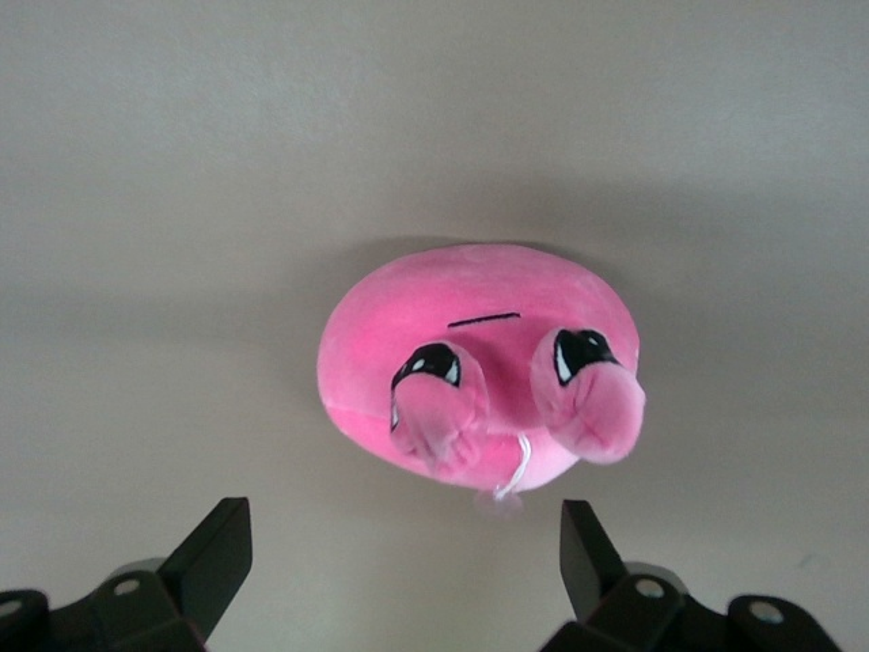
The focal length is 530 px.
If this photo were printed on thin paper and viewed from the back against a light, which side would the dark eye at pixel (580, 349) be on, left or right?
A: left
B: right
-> A
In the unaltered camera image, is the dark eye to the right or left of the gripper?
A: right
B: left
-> A
